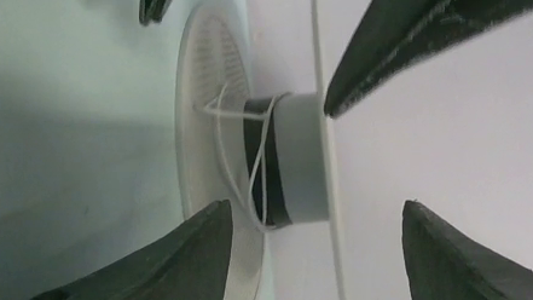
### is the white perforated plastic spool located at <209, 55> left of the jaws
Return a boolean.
True

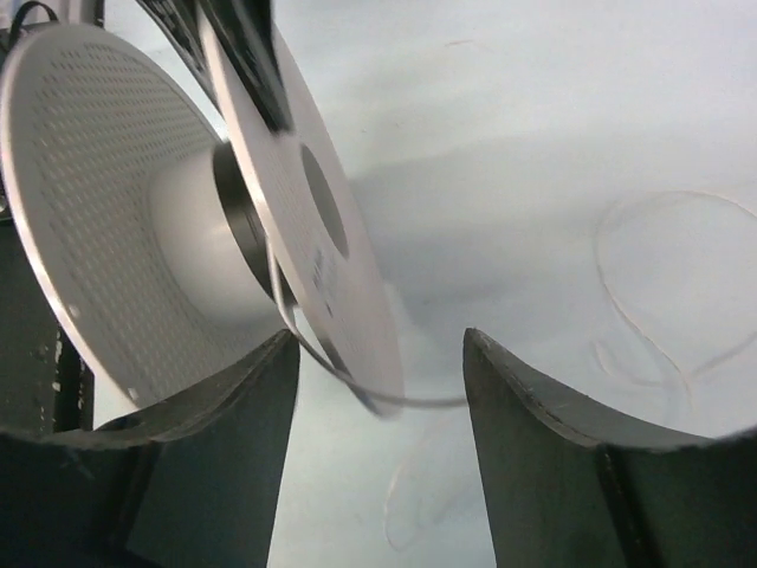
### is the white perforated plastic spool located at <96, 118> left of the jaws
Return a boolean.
True

